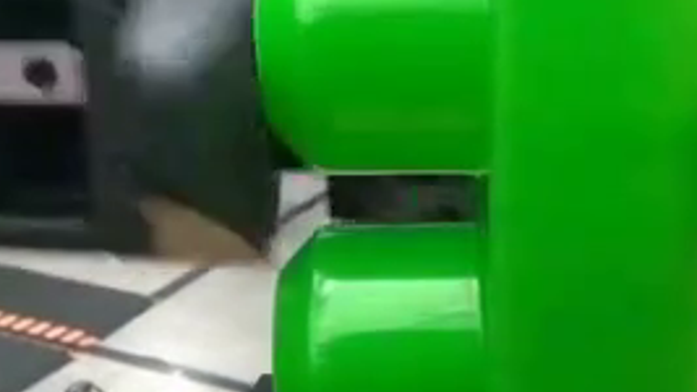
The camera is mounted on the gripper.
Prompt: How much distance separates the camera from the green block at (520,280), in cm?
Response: Roughly 7.1 centimeters.

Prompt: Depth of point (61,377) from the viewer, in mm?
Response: Roughly 2602 millimeters.

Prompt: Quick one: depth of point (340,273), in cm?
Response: Roughly 8.7 centimeters.

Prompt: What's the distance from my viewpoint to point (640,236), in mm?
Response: Roughly 69 millimeters.

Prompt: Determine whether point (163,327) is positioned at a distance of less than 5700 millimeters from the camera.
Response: Yes.

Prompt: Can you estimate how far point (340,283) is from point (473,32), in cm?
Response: Roughly 2.9 centimeters.

